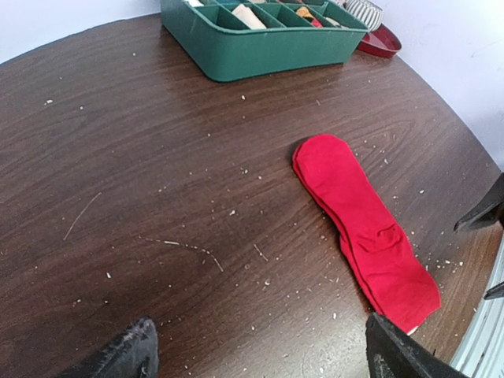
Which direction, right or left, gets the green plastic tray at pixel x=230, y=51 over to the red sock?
Right
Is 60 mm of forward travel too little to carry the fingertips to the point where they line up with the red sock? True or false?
True
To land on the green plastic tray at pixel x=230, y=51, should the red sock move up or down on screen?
Up
